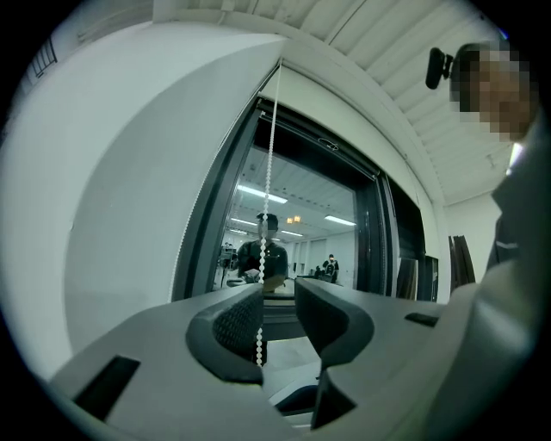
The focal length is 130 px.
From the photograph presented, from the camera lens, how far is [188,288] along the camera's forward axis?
0.236 m

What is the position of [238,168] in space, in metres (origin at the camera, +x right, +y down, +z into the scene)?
(-0.108, -0.155, 0.367)

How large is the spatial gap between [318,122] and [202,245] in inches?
26.07

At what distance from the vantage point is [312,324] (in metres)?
0.080

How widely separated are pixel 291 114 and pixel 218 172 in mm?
442

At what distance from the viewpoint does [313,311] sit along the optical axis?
79mm

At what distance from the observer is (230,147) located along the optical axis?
0.337 meters

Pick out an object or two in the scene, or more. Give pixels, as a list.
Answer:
- bead chain (269, 172)

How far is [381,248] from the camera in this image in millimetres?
583

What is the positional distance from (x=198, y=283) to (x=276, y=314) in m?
0.236

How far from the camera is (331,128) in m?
0.509

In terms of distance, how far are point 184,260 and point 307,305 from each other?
0.264m

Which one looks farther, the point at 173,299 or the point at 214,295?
the point at 173,299

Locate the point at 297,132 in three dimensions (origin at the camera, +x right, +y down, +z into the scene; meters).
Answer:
(0.100, -0.391, 0.510)

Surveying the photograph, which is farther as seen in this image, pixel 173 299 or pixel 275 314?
pixel 275 314

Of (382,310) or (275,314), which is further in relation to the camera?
(275,314)

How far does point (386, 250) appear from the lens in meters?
0.571

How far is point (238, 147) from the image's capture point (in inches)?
14.70
